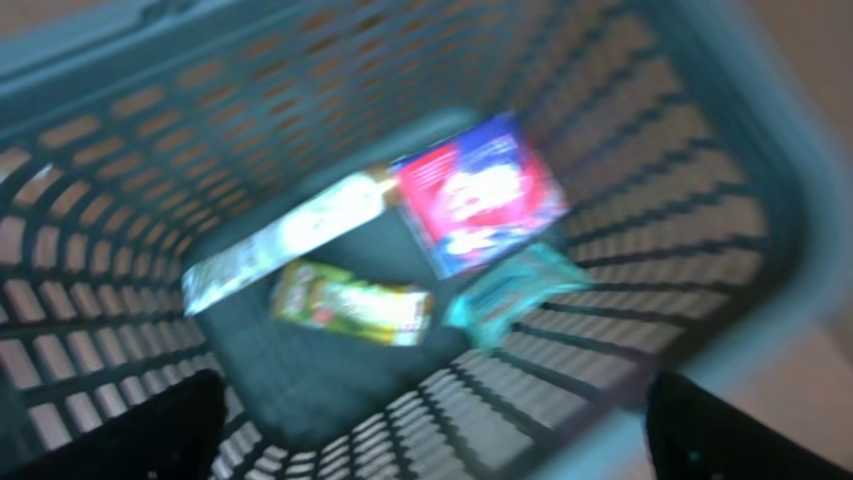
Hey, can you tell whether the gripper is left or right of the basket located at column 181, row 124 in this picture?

right

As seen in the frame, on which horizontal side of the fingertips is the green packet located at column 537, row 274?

right

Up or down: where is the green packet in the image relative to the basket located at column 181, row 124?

down

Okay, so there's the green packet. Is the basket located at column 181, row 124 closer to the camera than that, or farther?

closer

